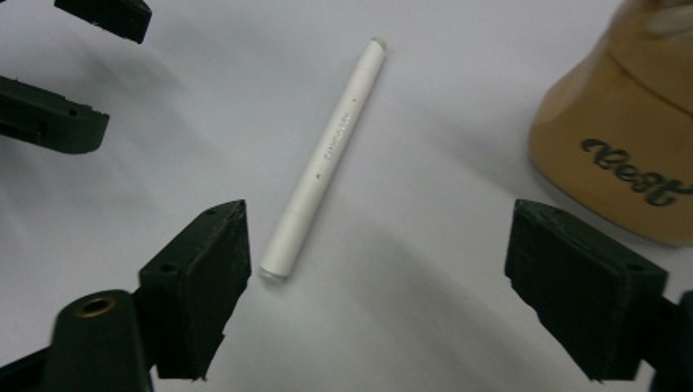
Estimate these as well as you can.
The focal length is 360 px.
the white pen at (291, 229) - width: 1.2 cm
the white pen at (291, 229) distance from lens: 15.1 cm
